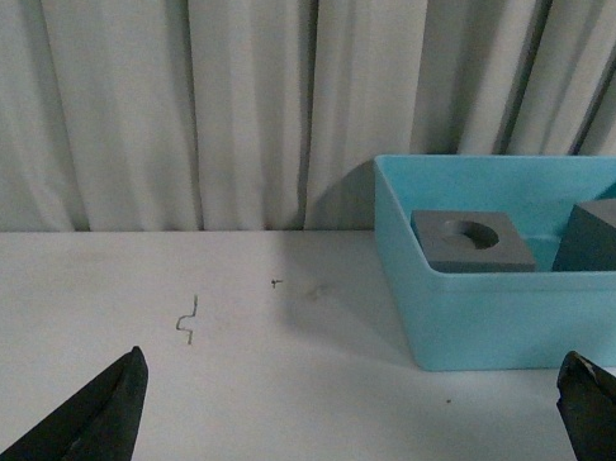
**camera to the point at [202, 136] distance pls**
Approximately 54.5 centimeters

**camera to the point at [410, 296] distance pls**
Approximately 43.6 centimeters

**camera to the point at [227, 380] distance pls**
Approximately 40.9 centimeters

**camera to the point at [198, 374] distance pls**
Approximately 41.4 centimeters

